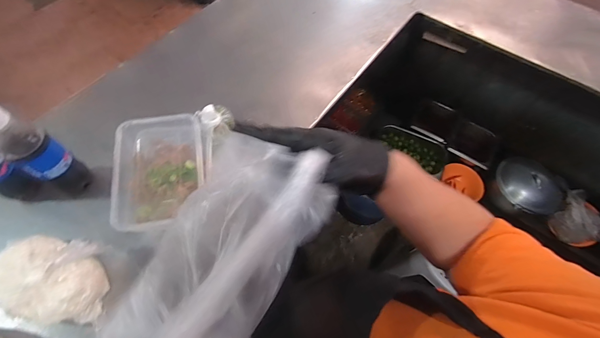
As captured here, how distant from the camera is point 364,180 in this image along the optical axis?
0.943 feet

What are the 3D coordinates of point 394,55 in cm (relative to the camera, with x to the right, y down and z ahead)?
(36.9, -44.5, 113.9)

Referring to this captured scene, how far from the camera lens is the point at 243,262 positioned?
0.846 feet

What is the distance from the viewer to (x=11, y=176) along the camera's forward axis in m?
0.419

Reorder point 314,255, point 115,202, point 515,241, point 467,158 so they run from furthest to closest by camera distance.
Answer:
point 314,255
point 467,158
point 115,202
point 515,241

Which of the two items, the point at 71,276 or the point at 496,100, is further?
the point at 496,100

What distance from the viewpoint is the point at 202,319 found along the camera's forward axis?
22.9 cm

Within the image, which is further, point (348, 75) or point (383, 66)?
point (383, 66)

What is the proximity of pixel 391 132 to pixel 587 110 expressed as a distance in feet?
1.949

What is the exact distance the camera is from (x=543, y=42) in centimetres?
73.0

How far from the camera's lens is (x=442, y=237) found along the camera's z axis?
13.48 inches

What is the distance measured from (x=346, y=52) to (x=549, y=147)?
0.973 metres

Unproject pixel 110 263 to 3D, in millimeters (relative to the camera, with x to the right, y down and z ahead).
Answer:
(-271, 135, 416)

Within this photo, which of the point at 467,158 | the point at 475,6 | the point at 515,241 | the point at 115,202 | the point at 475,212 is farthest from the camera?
the point at 467,158

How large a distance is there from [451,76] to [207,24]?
0.941 meters

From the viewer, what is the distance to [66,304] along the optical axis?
0.347 meters

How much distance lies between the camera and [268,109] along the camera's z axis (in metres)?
0.618

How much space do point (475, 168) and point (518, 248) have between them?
878mm

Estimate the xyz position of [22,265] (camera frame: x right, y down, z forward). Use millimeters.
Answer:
(-339, 117, 355)

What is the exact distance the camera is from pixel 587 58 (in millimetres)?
691

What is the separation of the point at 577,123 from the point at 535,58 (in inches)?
19.27

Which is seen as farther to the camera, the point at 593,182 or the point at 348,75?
the point at 593,182

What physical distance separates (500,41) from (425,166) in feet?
1.700
